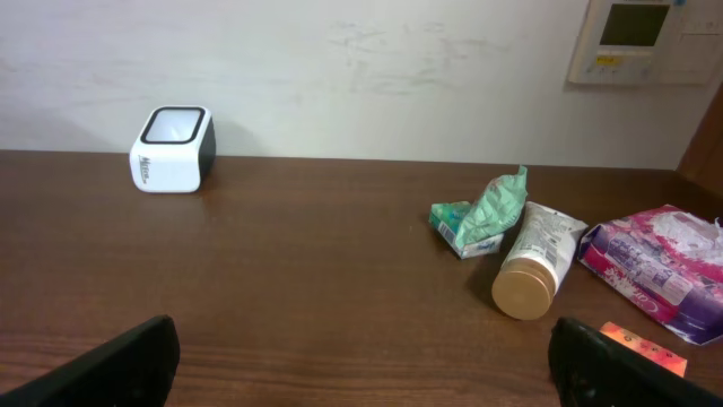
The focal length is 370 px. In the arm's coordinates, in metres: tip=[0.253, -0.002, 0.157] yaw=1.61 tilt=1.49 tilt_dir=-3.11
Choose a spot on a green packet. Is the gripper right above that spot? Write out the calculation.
Green packet: at (470, 224)
Spot straight below the gripper: below the image
Gap right in the image: about 0.117 m
Gap up in the image: about 0.253 m
Image right, in the arm's axes = (cos(yaw), sin(yaw)) = (cos(1.61), sin(1.61)) = (-0.039, 0.999)
Image up, in the arm's axes = (-sin(yaw), cos(yaw)) = (-0.999, -0.039)
Move = gap right * image right + gap up * image up = 0.117 * (-0.039, 0.999) + 0.253 * (-0.999, -0.039) = (-0.257, 0.107) m
New position = tip + move = (0.253, -0.002) + (-0.257, 0.107) = (-0.004, 0.105) m
Length of the move = sqrt((-0.257)^2 + 0.107^2) = 0.278 m
Lined up (within 0.02 m)? 0.278 >= 0.02, so no
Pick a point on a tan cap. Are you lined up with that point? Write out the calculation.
Tan cap: at (523, 287)
Spot straight below the gripper: below the image
Gap right in the image: about 0.144 m
Gap up in the image: about 0.172 m
Image right, in the arm's axes = (cos(yaw), sin(yaw)) = (cos(1.61), sin(1.61)) = (-0.039, 0.999)
Image up, in the arm's axes = (-sin(yaw), cos(yaw)) = (-0.999, -0.039)
Move = gap right * image right + gap up * image up = 0.144 * (-0.039, 0.999) + 0.172 * (-0.999, -0.039) = (-0.177, 0.137) m
New position = tip + move = (0.253, -0.002) + (-0.177, 0.137) = (0.076, 0.135) m
Length of the move = sqrt((-0.177)^2 + 0.137^2) = 0.224 m
Lined up (within 0.02 m)? 0.224 >= 0.02, so no
